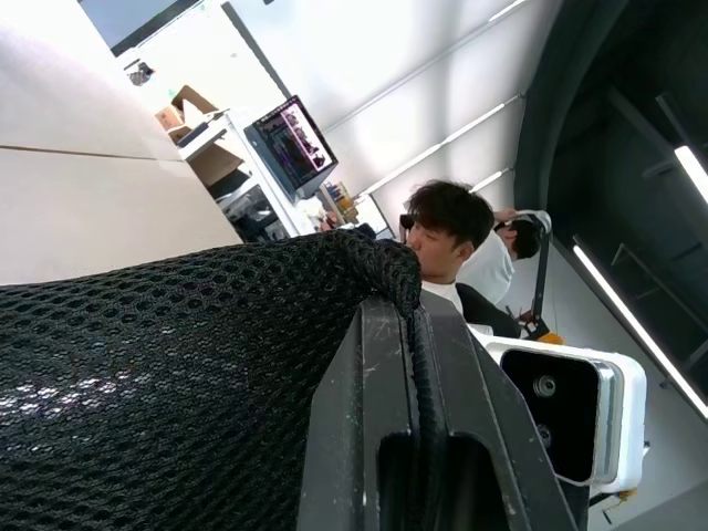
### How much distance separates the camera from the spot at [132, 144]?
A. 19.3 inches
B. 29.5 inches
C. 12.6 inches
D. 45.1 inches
A

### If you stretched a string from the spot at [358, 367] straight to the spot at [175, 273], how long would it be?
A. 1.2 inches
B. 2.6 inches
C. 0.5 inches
B

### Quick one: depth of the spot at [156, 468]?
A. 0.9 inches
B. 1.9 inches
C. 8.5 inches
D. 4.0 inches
D

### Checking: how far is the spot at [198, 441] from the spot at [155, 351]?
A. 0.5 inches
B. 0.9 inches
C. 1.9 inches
B

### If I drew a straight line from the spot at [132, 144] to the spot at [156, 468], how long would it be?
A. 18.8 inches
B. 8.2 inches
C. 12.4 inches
A

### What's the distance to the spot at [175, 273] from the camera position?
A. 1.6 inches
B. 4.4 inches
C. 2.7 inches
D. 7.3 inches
B

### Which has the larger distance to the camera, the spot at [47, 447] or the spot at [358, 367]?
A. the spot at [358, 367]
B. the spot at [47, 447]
B

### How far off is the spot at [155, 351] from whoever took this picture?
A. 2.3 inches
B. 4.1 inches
B

